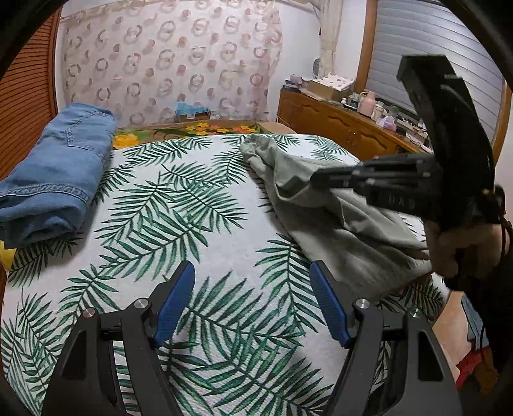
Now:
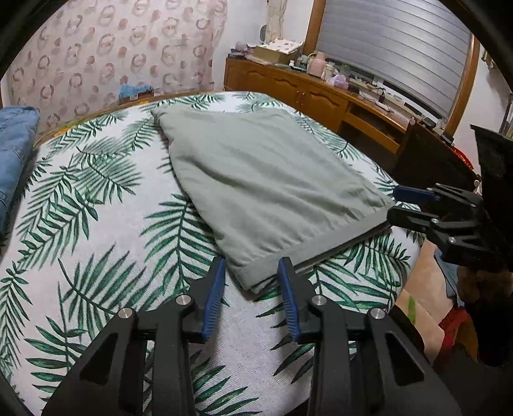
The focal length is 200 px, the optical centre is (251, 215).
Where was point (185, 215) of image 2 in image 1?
[290, 253]
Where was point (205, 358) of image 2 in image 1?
[307, 363]
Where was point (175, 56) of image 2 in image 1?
[232, 81]
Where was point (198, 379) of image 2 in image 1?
[301, 379]
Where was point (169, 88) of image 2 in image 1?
[225, 113]
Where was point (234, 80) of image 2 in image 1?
[288, 112]
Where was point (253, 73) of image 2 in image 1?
[307, 107]
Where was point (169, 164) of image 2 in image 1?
[269, 204]
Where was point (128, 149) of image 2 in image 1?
[224, 181]
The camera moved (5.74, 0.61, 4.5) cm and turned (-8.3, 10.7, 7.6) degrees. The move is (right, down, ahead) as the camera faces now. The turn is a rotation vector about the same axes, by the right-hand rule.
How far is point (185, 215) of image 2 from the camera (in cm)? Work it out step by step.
Same point in image 1: (290, 253)
Lens distortion: small
With the camera's turn undone = (290, 253) rotated by (8.3, -10.7, -7.6) degrees = (255, 220)
Shift in x = 255 - 185 = 70 px
Pixels from centre = 255 - 251 = 4 px
Depth = (focal length · move right - pixels from centre · move ahead) / shift = (200 · 5.74 - 4 · 4.5) / 70 = (1148 - 18) / 70 = 1130 / 70 = 16.1 cm
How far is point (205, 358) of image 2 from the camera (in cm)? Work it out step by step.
Same point in image 1: (307, 363)
Lens distortion: too large to triangulate
Depth ≈ 8.9 cm
